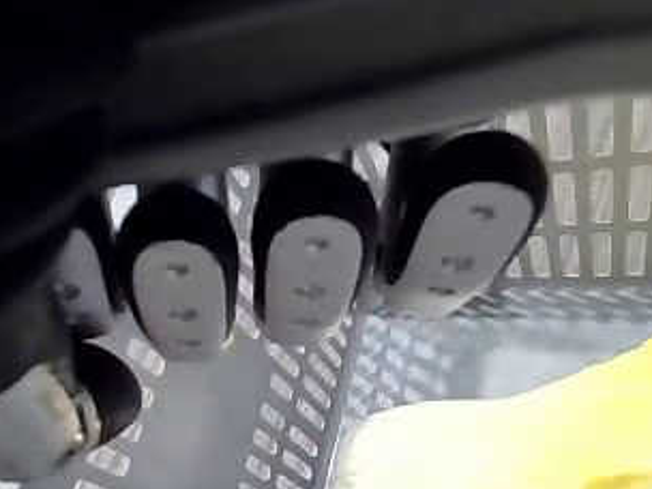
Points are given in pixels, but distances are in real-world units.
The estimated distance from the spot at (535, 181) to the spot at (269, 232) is 0.03 meters.
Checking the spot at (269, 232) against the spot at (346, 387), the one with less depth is the spot at (269, 232).
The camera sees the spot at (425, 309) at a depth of 0.10 meters.
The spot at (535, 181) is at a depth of 0.09 meters.
